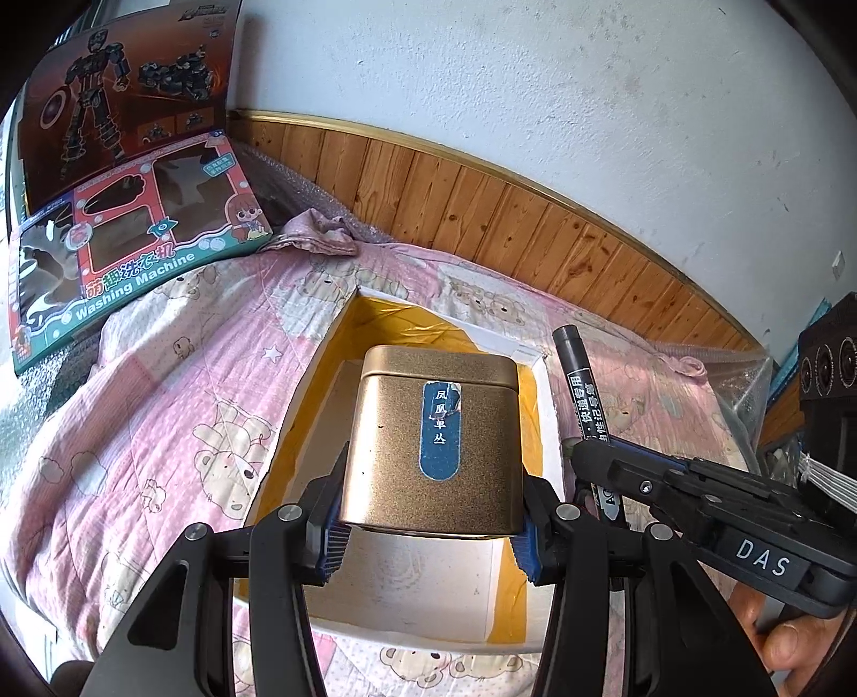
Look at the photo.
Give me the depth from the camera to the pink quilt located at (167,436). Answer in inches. The depth is 10.5 in.
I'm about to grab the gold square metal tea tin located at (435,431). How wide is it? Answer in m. That'd be about 0.044 m.
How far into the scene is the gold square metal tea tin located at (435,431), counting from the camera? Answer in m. About 0.081 m from the camera.
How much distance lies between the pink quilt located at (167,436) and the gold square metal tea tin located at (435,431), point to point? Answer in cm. About 34.5 cm.
